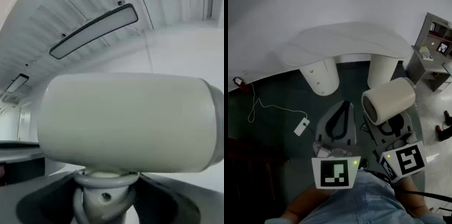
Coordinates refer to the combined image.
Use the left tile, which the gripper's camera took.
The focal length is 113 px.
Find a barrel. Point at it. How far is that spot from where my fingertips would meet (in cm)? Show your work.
Where the fingertips would meet: pixel (104, 168), depth ≈ 10.7 cm
Barrel: pixel (126, 122), depth ≈ 5.7 cm
Forward = object depth − fingertip depth = 5.7 − 10.7 = -5.0 cm
Right of the fingertips ≈ 1.5 cm
Down from the fingertips ≈ -4.9 cm
Total distance = √(forward² + right² + down²) = √((-5.0)² + 1.5² + (-4.9)²) = 7.2 cm
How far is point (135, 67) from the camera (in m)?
1.326
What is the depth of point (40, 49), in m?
1.516
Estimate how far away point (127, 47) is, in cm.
143.6
